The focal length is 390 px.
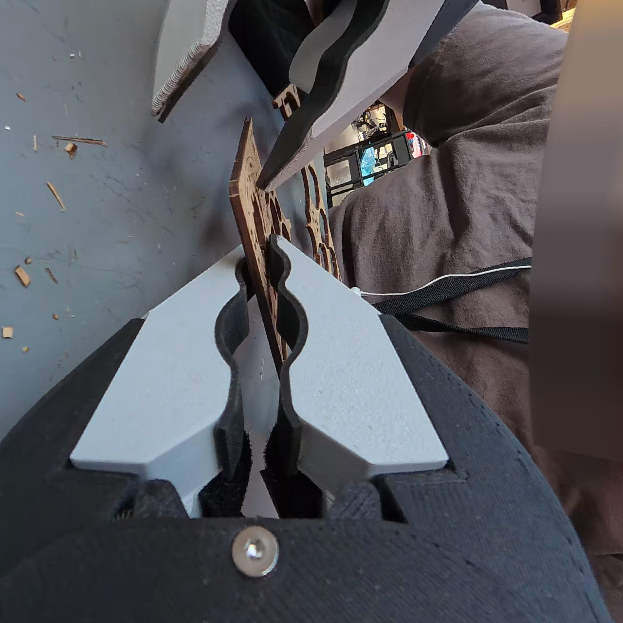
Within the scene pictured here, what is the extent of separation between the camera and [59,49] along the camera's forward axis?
0.099 meters

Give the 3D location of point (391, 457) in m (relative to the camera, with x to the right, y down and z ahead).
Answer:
(0.012, 0.024, 0.069)

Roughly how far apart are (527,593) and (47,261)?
0.109 metres

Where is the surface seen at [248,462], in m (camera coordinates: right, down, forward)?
(-0.026, 0.058, 0.157)

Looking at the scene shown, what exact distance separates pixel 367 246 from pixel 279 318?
26.5cm

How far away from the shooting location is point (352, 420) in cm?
7.4

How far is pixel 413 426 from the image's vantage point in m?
0.074

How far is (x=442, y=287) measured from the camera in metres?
0.319

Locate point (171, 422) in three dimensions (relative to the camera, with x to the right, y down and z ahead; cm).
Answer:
(-2.6, 2.0, 7.0)

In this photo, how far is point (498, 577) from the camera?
0.057 m

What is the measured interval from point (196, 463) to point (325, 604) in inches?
1.22

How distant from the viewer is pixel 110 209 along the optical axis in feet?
0.360

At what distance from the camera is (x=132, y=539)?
0.052m

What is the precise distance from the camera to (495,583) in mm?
53

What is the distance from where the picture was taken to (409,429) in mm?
74
